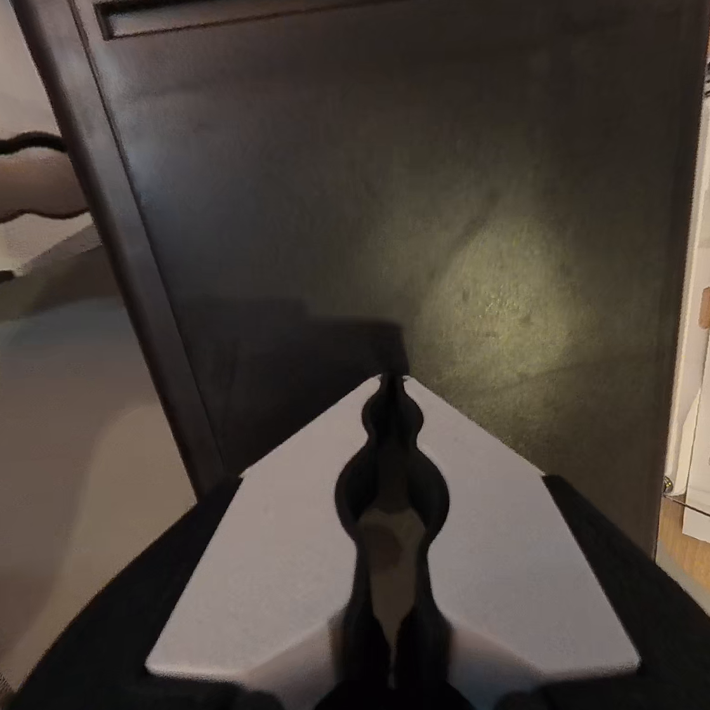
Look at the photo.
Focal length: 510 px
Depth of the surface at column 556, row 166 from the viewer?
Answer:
~14.0 cm.
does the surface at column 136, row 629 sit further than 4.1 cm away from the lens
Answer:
Yep.
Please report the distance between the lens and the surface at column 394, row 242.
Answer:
~14.3 cm.
